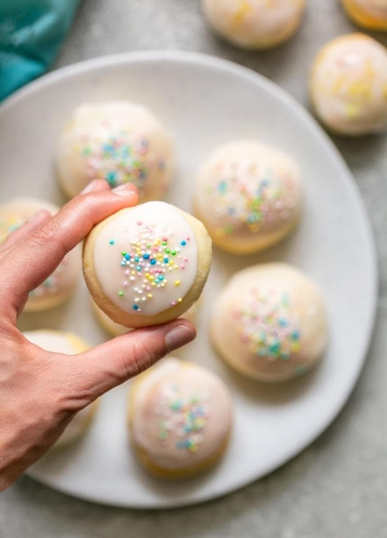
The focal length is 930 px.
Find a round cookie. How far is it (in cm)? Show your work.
Position in the image: (147, 264)
Endpoints: (92, 296), (205, 228)
Size in the image = √((205 − 92)² + (296 − 228)²) = 132 px
True size ≈ 5.6 cm
Distance from the camera = focal length × true size ÷ size in the image = 930 × 5.6 ÷ 132 = 39.5 cm
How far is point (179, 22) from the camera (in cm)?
54.9
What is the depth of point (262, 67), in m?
0.553
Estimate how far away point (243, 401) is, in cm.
53.8
